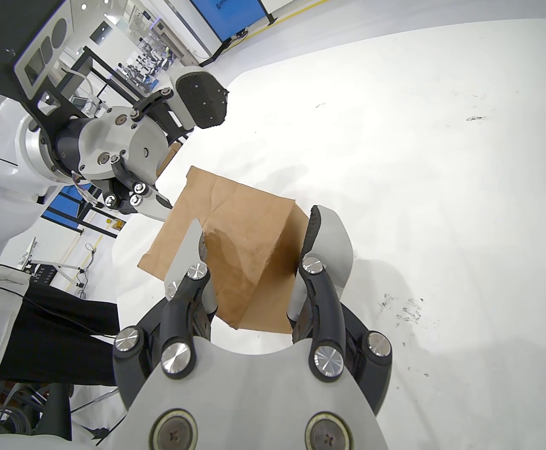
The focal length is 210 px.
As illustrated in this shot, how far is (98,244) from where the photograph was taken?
9.661 feet

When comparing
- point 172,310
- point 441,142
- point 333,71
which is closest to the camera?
point 172,310

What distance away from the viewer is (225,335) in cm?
20.9

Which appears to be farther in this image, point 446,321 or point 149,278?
point 149,278

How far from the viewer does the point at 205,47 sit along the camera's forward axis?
3.42 m

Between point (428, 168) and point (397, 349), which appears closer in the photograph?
point (397, 349)

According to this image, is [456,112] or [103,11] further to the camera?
[103,11]

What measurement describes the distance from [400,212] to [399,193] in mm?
18

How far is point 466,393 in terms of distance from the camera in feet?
0.32

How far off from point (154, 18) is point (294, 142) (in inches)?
186.45

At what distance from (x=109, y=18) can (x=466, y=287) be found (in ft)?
18.77

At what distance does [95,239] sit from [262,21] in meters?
4.25

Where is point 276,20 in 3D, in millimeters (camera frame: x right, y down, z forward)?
(296, -2914, 2711)

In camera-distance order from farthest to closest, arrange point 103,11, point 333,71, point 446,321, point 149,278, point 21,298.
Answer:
point 103,11
point 21,298
point 149,278
point 333,71
point 446,321

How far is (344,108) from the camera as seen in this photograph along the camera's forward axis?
245mm

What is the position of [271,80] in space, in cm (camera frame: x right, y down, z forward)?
(3.0, -29.7, 40.7)

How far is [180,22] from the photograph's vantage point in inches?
122.77

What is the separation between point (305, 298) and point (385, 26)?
2119 millimetres

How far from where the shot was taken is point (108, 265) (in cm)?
236.5

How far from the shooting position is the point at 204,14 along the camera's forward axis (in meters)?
3.14

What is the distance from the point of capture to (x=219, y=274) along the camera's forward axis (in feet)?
0.38

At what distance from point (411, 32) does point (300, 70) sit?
175 mm

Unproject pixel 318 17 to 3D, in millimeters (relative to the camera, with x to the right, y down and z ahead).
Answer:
(670, -2233, 2009)
